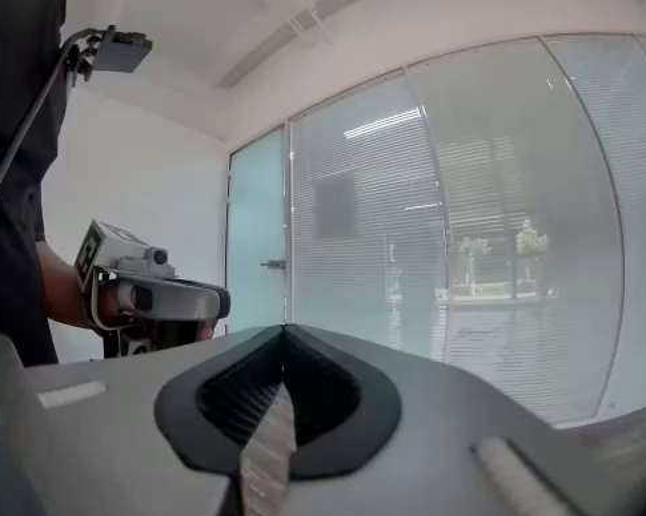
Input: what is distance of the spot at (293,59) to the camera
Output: 1.513 m.
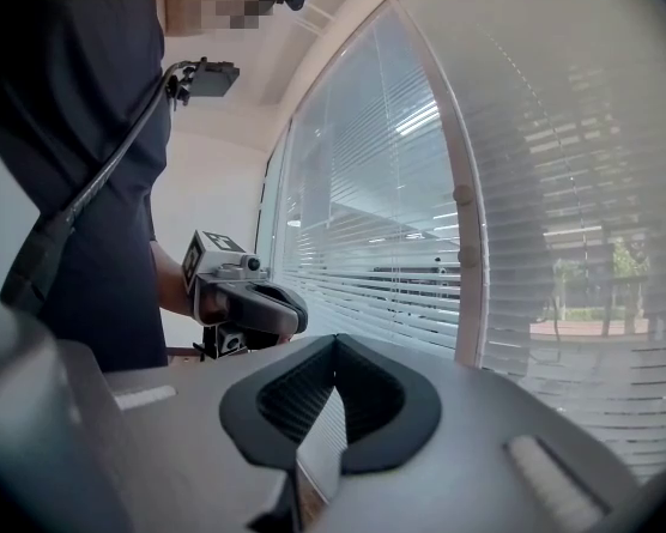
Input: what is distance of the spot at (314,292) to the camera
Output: 0.697 m.
